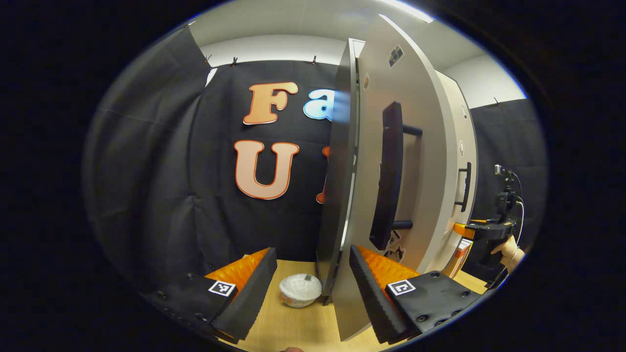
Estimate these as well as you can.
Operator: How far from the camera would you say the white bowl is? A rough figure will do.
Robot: 388 mm.
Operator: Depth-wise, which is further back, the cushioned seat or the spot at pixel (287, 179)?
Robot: No cushioned seat in this image.
